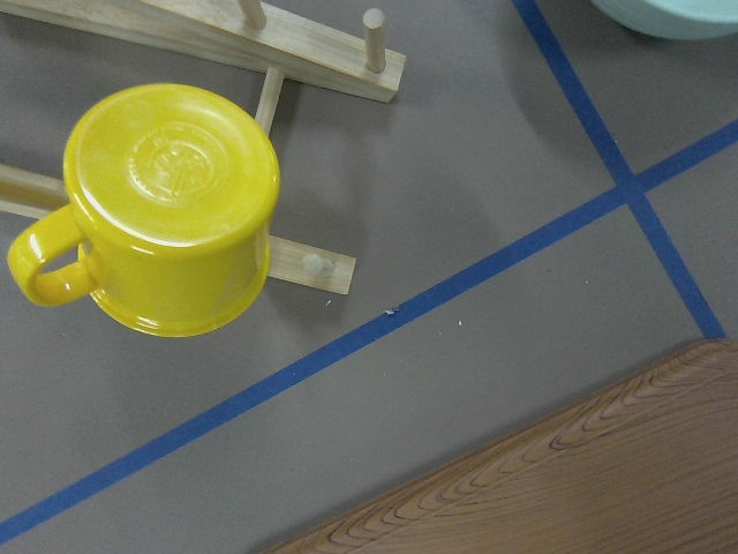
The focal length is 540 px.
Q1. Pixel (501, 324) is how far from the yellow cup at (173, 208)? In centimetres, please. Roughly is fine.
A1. around 17 centimeters

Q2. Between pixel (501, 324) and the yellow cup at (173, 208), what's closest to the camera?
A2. the yellow cup at (173, 208)

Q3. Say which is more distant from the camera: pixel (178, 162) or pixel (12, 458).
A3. pixel (12, 458)

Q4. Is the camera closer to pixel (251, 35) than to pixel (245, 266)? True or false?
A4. false

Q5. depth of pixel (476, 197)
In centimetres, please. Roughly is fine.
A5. around 27 centimeters

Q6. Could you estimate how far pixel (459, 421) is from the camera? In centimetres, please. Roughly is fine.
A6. around 27 centimeters

